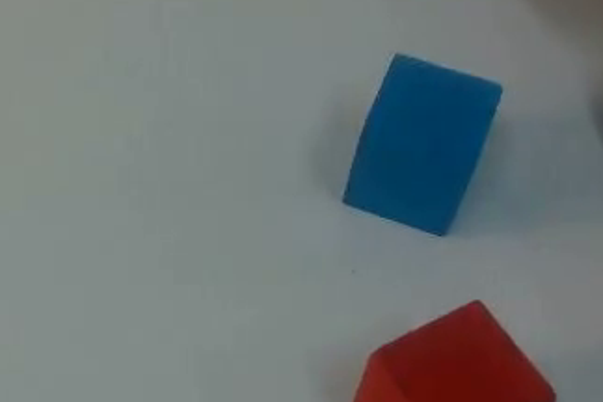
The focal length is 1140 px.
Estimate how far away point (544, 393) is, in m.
0.41
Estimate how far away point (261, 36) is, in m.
0.58
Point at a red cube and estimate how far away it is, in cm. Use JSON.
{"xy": [453, 401], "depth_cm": 40.9}
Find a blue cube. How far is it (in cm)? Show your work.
Location: (423, 144)
Edges: (395, 220), (446, 68)
Size in pixels = √((446 - 395)² + (220 - 68)²) = 160 px
Physical size ≈ 6.8 cm
Depth = focal length × physical size / size in pixels = 1140 × 6.8 / 160 = 48.5 cm
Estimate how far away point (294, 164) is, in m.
0.53
